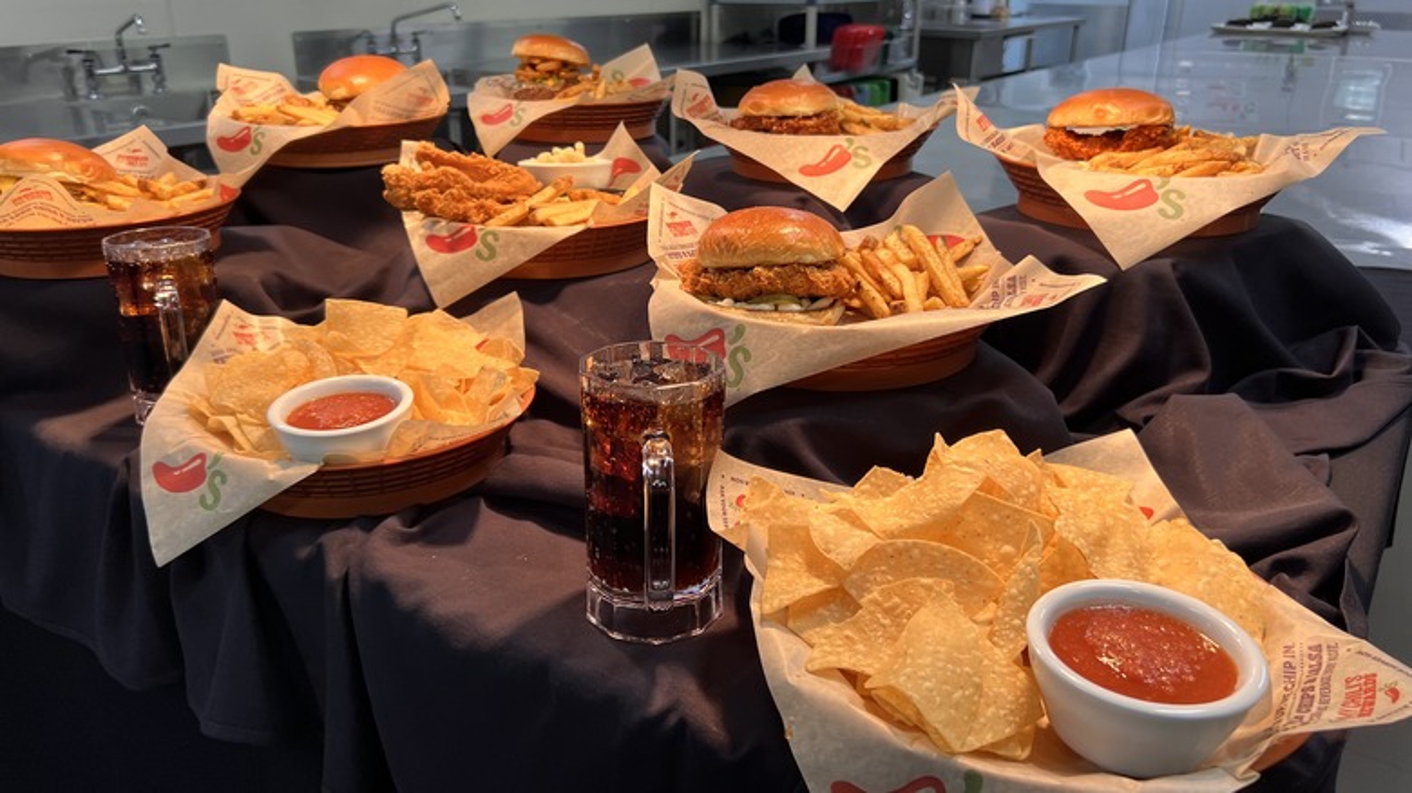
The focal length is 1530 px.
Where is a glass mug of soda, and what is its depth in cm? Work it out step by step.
Location: (652, 487)
Edge pixels: (648, 343), (652, 643)
Size in the image = sqrt((652 - 648)^2 + (643 - 343)^2) = 300 px
Actual size ≈ 15.9 cm
Distance from the camera = focal length * actual size / size in the image = 1530 * 15.9 / 300 = 81.1 cm
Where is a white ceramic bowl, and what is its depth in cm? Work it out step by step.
Location: (1132, 717)
Edge pixels: (1030, 652), (1244, 717)
Size in the image = sqrt((1244 - 1030)^2 + (717 - 652)^2) = 224 px
Actual size ≈ 9.7 cm
Distance from the camera = focal length * actual size / size in the image = 1530 * 9.7 / 224 = 66.3 cm
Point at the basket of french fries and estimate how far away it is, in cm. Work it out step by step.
Location: (837, 290)
Edge pixels: (656, 286), (1097, 283)
Size in the image = sqrt((1097 - 656)^2 + (286 - 283)^2) = 441 px
Actual size ≈ 29.6 cm
Distance from the camera = focal length * actual size / size in the image = 1530 * 29.6 / 441 = 102.7 cm
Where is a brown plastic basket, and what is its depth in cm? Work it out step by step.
Location: (1065, 216)
Edge pixels: (1018, 194), (1257, 223)
Size in the image = sqrt((1257 - 1018)^2 + (223 - 194)^2) = 241 px
Actual size ≈ 20.8 cm
Distance from the camera = focal length * actual size / size in the image = 1530 * 20.8 / 241 = 132.0 cm
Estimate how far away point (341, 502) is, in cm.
90.2
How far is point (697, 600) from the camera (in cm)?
81.9
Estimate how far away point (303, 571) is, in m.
0.891
